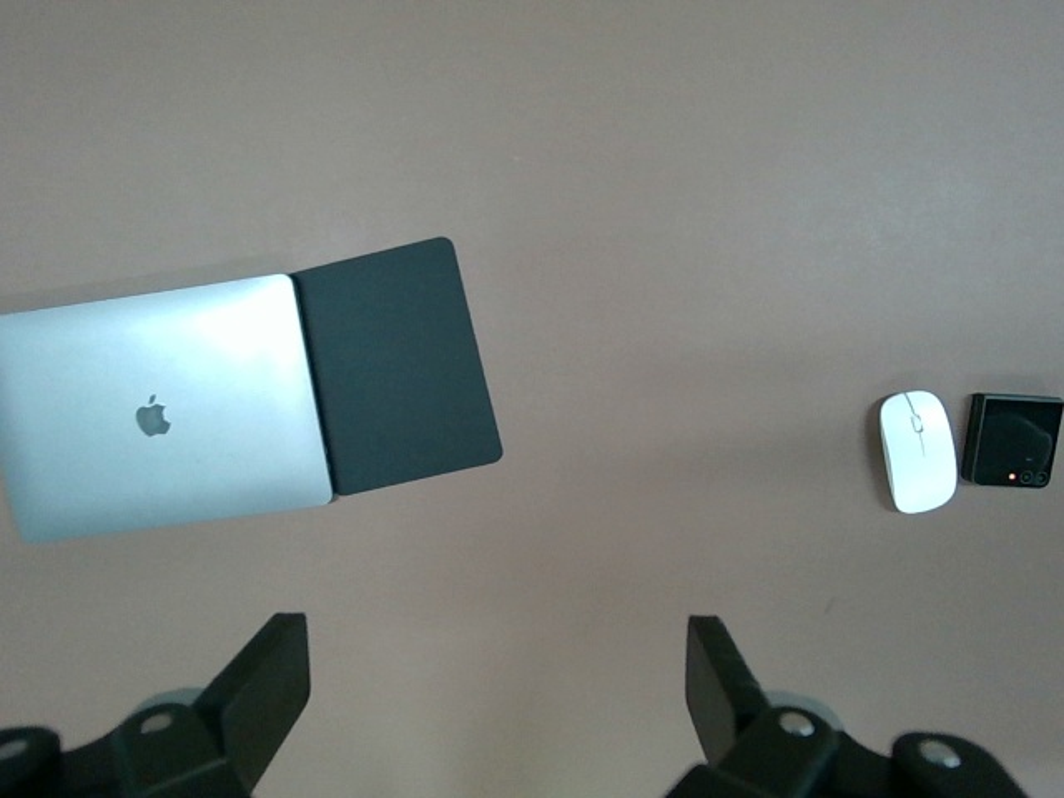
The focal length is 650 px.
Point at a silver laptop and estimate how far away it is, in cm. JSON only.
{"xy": [157, 408], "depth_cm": 58.0}
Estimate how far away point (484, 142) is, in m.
0.557
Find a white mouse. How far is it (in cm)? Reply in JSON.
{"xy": [915, 424], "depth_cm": 56.7}
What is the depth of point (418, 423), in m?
0.587
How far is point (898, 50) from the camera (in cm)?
54.5
